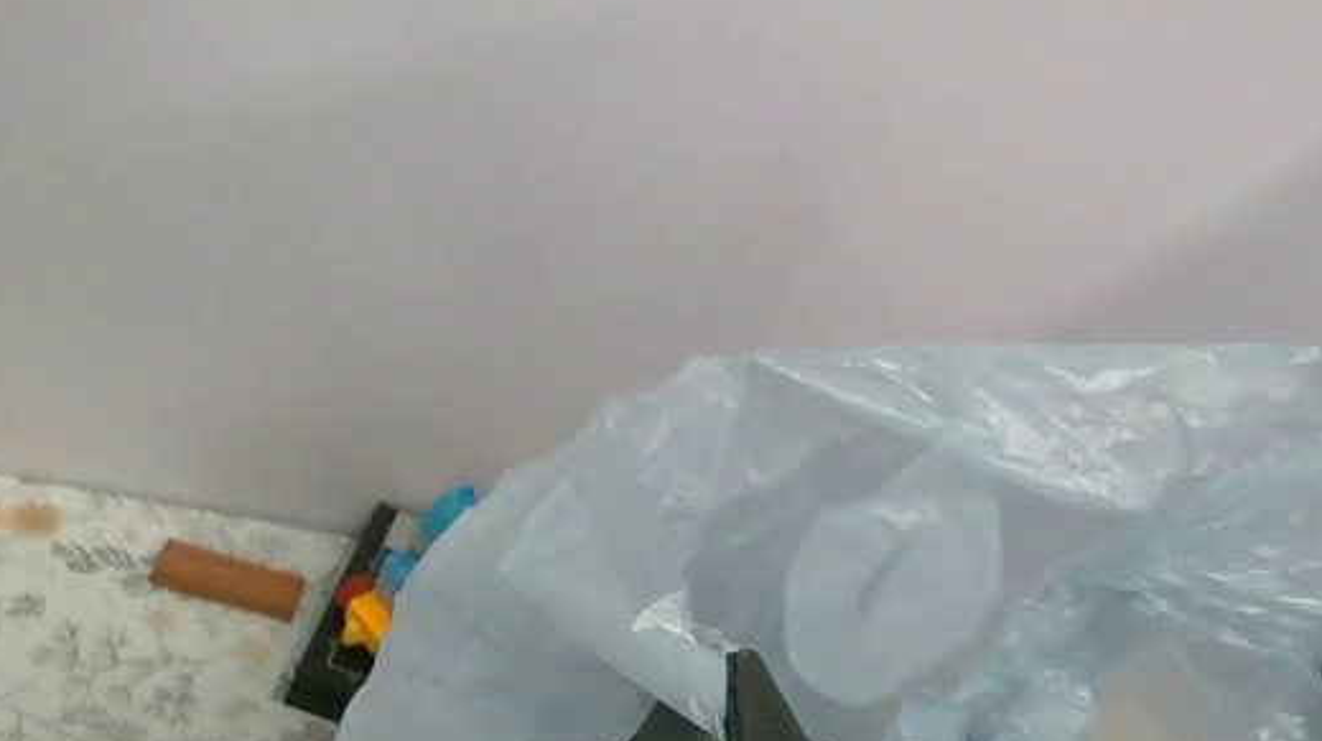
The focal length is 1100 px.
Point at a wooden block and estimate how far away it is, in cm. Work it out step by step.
Location: (194, 571)
Endpoints: (156, 559), (300, 601)
Size in the image = sqrt((300 - 156)**2 + (601 - 559)**2) = 150 px
Actual size ~ 9.3 cm
Depth = focal length * actual size / size in the image = 1100 * 9.3 / 150 = 68.2 cm
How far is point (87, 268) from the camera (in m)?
0.600
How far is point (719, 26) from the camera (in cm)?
55.6
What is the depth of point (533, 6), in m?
0.531
